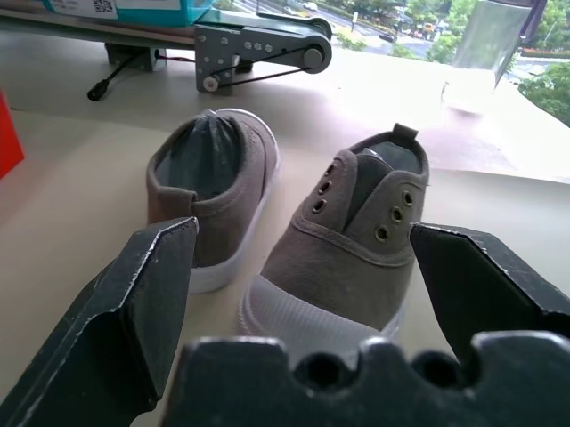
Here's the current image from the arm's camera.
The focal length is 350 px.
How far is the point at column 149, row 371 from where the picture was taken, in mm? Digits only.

64

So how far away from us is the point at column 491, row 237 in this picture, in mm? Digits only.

75

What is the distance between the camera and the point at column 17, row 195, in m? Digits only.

0.228

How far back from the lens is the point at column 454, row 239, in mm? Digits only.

79

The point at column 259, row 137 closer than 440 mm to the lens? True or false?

True.

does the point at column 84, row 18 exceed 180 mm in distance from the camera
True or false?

True.

